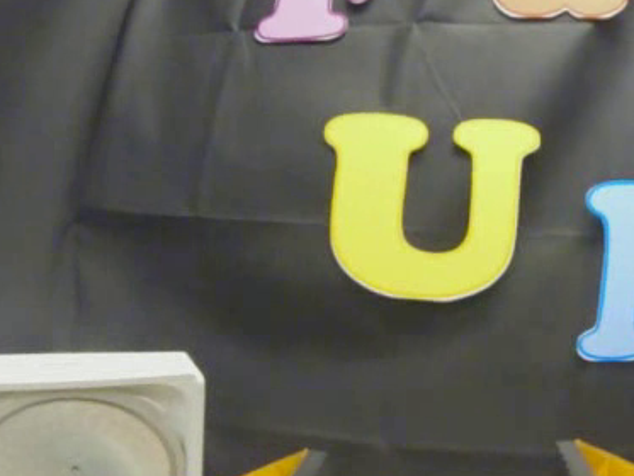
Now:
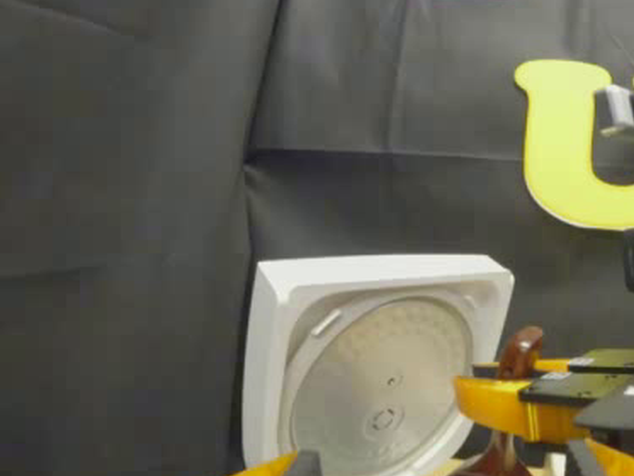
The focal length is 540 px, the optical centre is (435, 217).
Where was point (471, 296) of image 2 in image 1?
[150, 398]
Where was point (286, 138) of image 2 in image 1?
[107, 199]
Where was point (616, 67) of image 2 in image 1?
[436, 117]
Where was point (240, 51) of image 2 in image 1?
[68, 109]
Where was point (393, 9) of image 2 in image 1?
[216, 60]
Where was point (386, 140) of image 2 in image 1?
[197, 201]
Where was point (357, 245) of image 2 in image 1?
[170, 310]
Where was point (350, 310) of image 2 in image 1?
out of view
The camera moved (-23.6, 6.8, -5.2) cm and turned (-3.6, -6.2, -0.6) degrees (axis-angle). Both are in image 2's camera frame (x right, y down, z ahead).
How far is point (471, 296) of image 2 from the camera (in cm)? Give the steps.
Same point in image 1: (150, 398)
Lens distortion: too large to triangulate
Depth by eye ≈ 47.7 cm
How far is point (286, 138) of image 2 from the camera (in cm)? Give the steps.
Same point in image 1: (107, 199)
Lens distortion: too large to triangulate
Depth by eye ≈ 103.1 cm
